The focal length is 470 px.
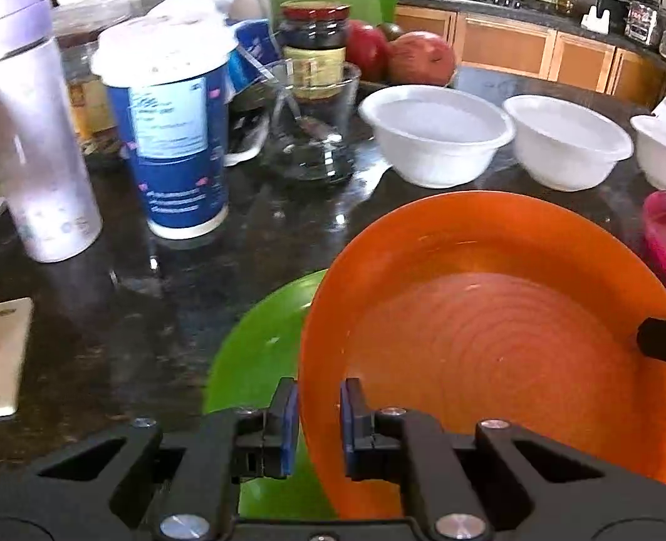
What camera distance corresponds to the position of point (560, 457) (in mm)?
78

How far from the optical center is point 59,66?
9.45 inches

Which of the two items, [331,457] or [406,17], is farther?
[406,17]

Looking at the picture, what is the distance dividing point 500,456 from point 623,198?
423 millimetres

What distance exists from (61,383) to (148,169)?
142mm

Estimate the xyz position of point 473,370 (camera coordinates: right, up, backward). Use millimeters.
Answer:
(57, -40, -179)

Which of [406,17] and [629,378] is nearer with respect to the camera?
[629,378]

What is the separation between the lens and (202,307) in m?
0.271

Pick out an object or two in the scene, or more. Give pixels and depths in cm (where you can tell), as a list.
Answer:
- orange plate [502, 349]: 18.6 cm
- jar [314, 42]: 38.6 cm
- blue paper cup [176, 136]: 26.0 cm
- lilac bottle [26, 136]: 23.5 cm
- green plate [258, 367]: 22.4 cm
- glass bowl [314, 123]

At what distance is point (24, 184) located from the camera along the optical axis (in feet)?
0.832

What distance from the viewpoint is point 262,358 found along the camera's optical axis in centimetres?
22.8

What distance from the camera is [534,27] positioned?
2184 millimetres

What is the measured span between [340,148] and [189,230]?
5.84 inches

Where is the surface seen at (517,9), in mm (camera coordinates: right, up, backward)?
(1049, 1488, -2206)

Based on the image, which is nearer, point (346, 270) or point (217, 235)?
point (346, 270)

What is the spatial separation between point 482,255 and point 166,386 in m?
0.171

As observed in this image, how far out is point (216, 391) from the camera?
0.657ft

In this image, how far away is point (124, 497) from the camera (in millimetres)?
67
